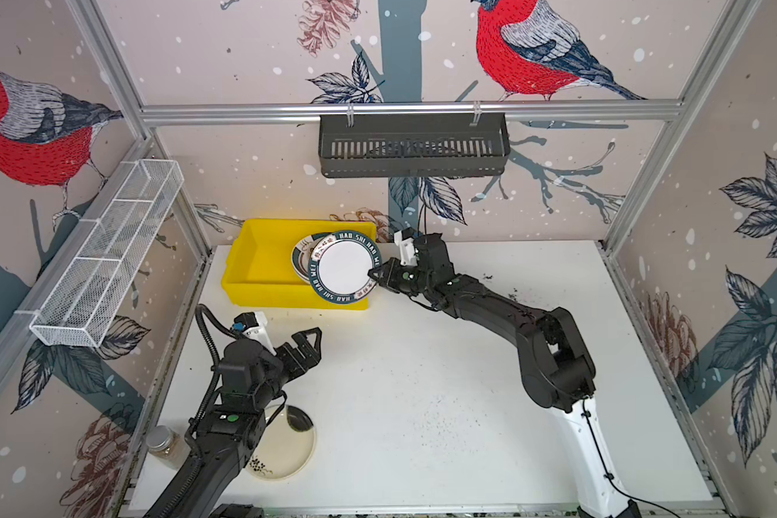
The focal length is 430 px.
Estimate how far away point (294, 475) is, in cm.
82.6
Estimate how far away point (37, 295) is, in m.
0.667
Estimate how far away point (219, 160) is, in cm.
108.9
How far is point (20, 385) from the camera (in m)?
0.667
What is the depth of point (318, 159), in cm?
90.7
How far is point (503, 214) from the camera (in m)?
1.228
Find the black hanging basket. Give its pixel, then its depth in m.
(351, 145), 0.972 m
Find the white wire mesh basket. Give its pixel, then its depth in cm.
(80, 308), 71.7 cm
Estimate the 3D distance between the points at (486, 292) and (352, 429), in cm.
40.6
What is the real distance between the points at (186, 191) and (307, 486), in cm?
80.9
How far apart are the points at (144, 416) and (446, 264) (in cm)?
76.1
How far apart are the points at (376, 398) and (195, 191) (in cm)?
73.2
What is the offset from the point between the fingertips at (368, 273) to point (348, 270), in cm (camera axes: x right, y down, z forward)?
-4.9, -0.6, 2.3
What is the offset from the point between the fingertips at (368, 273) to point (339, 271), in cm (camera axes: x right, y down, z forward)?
-7.2, -0.5, 2.4
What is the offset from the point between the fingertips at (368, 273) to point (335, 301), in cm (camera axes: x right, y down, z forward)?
-7.8, 6.6, -0.8
